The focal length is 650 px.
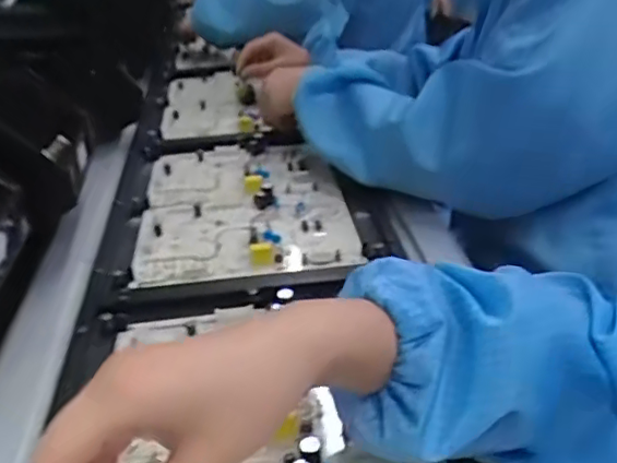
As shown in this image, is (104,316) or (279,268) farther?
(279,268)

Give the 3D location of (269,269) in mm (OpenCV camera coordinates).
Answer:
(-33, 32, 547)

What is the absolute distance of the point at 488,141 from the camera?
21.70 inches

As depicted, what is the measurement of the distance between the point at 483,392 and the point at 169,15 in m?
1.089

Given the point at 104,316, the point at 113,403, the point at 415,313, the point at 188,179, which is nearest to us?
the point at 113,403

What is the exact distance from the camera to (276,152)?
77.1cm

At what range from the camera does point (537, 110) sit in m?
0.543

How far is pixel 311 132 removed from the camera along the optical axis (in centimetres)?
66.6

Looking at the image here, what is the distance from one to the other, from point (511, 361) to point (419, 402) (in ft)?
0.154

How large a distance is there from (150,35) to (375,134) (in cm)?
67.5

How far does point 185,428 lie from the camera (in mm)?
278

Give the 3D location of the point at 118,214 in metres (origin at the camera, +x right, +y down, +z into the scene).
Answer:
(-0.187, -0.017, 0.645)

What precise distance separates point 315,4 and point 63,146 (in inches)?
20.29

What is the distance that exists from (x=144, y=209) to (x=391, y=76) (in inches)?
18.75

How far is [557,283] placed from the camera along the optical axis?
390 mm

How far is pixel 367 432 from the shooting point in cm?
33.5

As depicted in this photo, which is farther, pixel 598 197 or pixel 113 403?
pixel 598 197

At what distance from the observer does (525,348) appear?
0.310 metres

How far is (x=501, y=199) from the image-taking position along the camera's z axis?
619mm

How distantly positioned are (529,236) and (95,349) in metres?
0.413

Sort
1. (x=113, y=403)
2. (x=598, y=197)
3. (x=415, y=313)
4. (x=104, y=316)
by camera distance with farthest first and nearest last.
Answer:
(x=598, y=197)
(x=104, y=316)
(x=415, y=313)
(x=113, y=403)

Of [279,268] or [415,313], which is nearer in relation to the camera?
[415,313]

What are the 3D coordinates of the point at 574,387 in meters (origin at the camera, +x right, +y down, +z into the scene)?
(0.135, 0.079, 0.332)
